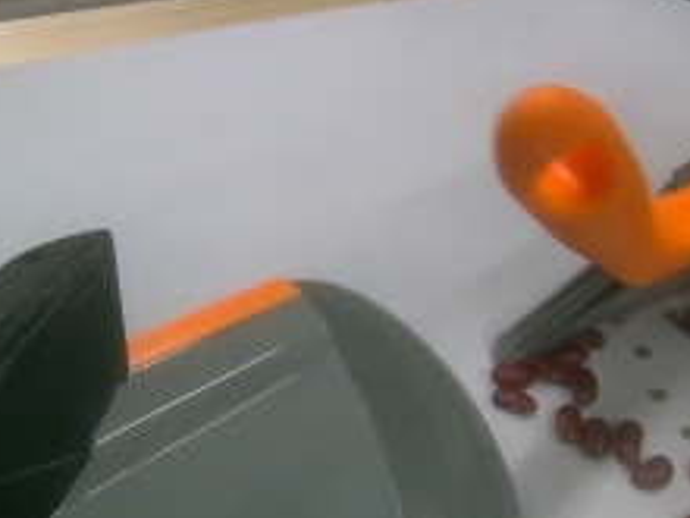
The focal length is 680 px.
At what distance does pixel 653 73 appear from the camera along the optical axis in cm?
46.1

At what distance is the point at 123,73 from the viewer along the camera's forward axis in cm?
35.5

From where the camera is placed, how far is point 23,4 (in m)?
1.379

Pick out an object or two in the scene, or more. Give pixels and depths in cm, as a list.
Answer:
- orange lip (214, 318): 23.1 cm
- dustpan (327, 463): 20.0 cm

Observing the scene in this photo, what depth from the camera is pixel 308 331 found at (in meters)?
0.231

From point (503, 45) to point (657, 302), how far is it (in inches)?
9.90

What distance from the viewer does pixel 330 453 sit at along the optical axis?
202 mm

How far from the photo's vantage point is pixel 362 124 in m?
0.352

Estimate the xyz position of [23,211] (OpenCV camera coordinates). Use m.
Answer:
(-0.125, -0.019, 0.266)

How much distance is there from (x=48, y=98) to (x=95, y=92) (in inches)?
0.88

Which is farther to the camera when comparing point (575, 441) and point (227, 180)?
point (227, 180)

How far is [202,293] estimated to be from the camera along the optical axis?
0.246 meters

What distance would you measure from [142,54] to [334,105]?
0.111m

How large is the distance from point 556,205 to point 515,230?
149mm

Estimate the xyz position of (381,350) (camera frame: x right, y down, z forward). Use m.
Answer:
(0.011, 0.028, 0.216)

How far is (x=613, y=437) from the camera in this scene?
0.220m

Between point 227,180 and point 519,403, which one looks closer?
point 519,403

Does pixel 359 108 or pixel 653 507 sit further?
pixel 359 108
